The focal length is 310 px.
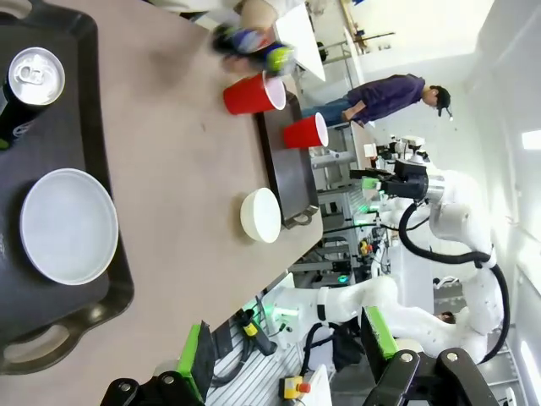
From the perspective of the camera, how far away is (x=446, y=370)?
0.265ft

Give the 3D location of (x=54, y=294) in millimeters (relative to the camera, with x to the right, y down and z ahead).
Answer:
(-230, 94, 274)

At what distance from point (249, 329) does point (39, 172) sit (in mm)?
653

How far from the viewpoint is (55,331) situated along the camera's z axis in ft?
0.877

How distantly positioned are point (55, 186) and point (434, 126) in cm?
447.5

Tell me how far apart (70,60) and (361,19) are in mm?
4108

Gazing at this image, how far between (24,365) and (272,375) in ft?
2.745

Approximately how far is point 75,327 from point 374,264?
2.276 m

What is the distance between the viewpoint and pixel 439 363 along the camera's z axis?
0.086 meters

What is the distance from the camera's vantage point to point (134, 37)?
0.423 m

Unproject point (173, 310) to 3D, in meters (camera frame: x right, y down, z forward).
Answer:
(-0.140, 0.158, 0.447)

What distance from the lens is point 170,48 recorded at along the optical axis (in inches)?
19.70

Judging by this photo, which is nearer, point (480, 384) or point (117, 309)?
point (480, 384)

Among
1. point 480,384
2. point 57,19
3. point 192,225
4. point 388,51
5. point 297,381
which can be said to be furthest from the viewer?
point 388,51

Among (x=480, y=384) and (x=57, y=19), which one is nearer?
(x=480, y=384)

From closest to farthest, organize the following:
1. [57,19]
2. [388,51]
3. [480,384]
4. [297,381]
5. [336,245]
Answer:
1. [480,384]
2. [57,19]
3. [297,381]
4. [336,245]
5. [388,51]

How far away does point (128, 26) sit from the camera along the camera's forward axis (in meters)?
0.408

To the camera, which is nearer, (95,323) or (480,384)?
(480,384)

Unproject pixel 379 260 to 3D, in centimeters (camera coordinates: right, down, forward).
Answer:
(91.5, 39.7, 227.8)

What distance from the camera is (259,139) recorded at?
29.88 inches

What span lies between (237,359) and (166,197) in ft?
1.707

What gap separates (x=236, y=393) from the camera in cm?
72.1

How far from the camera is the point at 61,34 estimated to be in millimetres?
284
